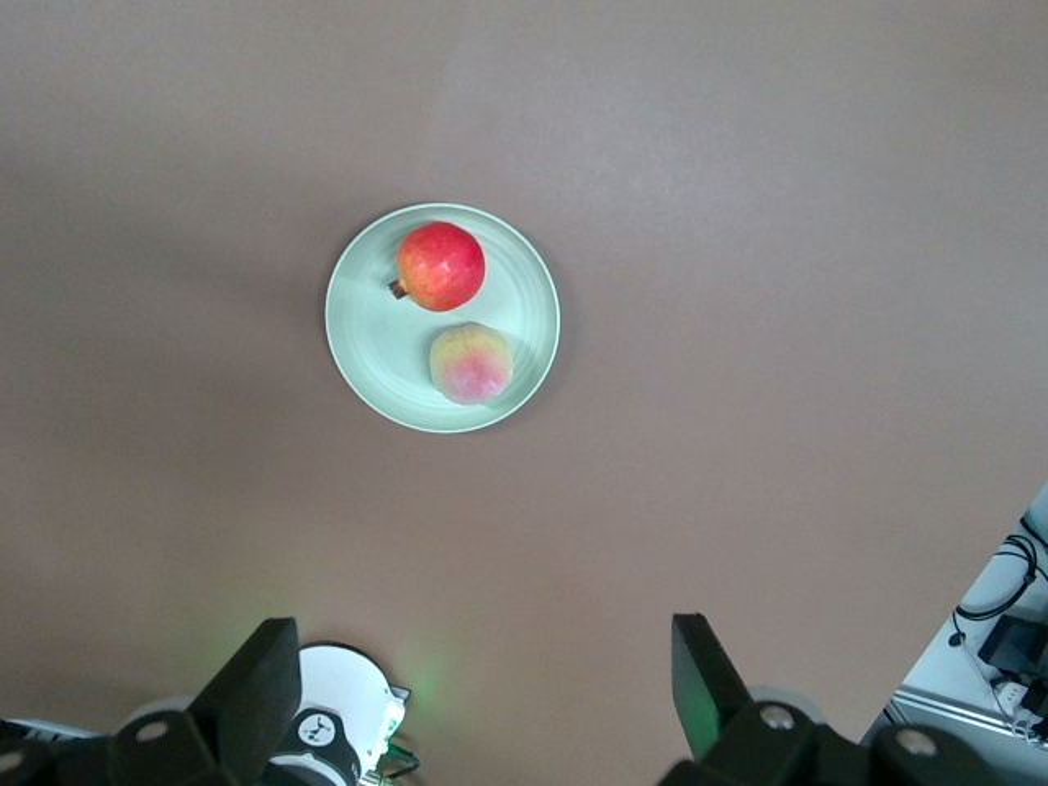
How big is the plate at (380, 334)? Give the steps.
Real size: about 22.5 cm
Edge pixels: (326, 318), (559, 318)
Size in the image = 559 - 326 = 233 px
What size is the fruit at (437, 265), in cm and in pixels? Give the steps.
Real size: about 7.8 cm
Edge pixels: (397, 252), (482, 280)
Size in the image = sqrt((482 - 397)^2 + (280 - 252)^2) = 89 px
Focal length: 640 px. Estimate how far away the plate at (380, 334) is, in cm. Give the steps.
Depth = focal length * real size / size in the image = 640 * 22.5 / 233 = 61.8 cm
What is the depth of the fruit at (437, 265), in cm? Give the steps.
Depth = focal length * real size / size in the image = 640 * 7.8 / 89 = 56.1 cm
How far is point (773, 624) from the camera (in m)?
0.765
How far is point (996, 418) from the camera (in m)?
0.678
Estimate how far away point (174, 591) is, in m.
0.736
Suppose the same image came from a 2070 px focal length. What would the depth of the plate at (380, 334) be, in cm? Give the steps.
Depth = focal length * real size / size in the image = 2070 * 22.5 / 233 = 199.9 cm
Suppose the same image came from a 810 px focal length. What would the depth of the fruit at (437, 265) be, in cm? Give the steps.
Depth = focal length * real size / size in the image = 810 * 7.8 / 89 = 71.0 cm
